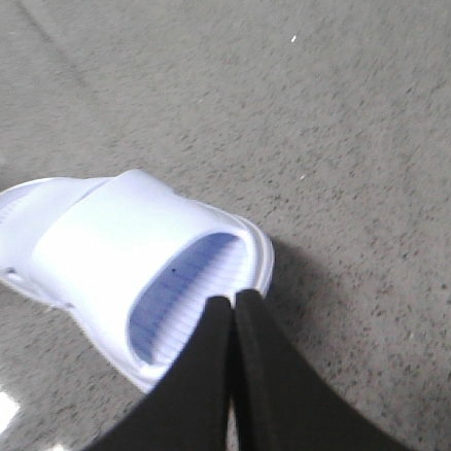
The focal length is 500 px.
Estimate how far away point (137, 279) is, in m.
0.242
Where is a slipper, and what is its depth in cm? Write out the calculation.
Pixel: (122, 252)
Edges: (73, 315), (170, 187)
Span in pixels = √((170 - 73)² + (315 - 187)²) = 161 px
Actual span ≈ 8.8 cm
Distance = focal length · actual span / span in pixels = 500 · 8.8 / 161 = 27.3 cm
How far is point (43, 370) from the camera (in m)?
0.344
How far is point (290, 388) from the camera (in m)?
0.075
